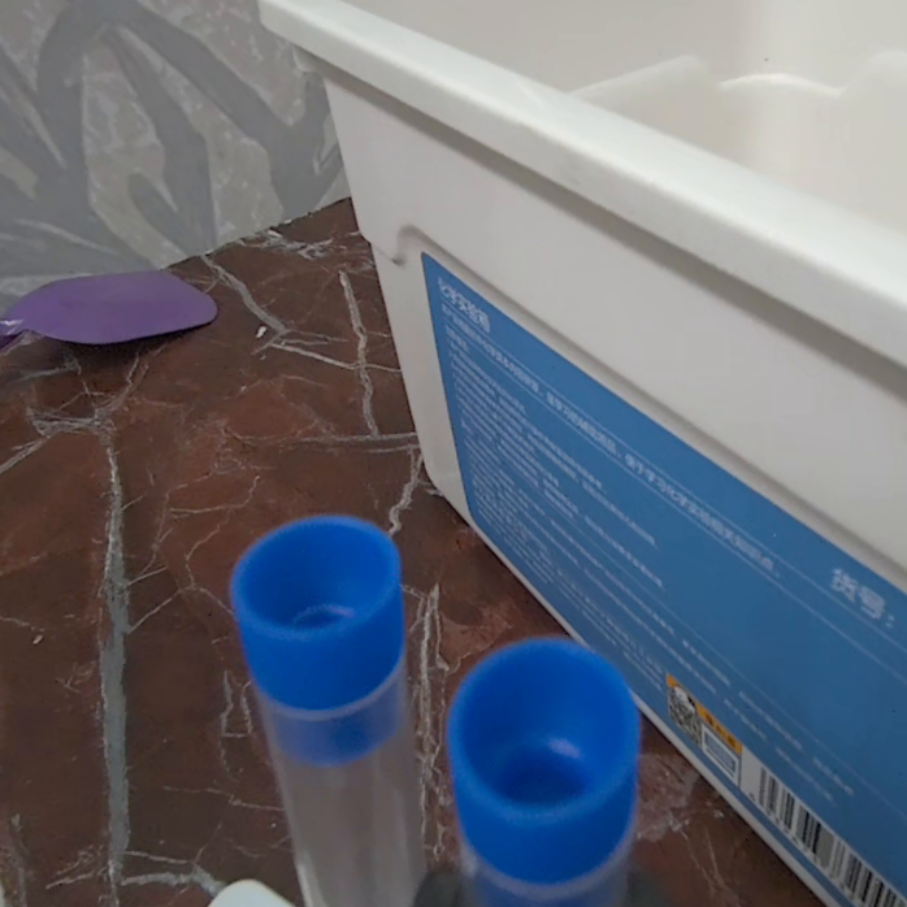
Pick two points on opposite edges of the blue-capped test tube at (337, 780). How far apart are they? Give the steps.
Real span: about 1.4 cm
Edges: (278, 786), (418, 774)
Apparent span = sqrt((418 - 278)^2 + (786 - 774)^2) = 141 px
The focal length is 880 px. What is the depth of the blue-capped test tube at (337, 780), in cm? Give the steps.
Distance = focal length * real span / apparent span = 880 * 1.4 / 141 = 8.7 cm
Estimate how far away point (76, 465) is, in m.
0.363
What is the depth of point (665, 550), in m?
0.197
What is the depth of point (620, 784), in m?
0.065
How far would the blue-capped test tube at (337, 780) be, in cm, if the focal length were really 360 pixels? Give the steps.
Distance = focal length * real span / apparent span = 360 * 1.4 / 141 = 3.6 cm
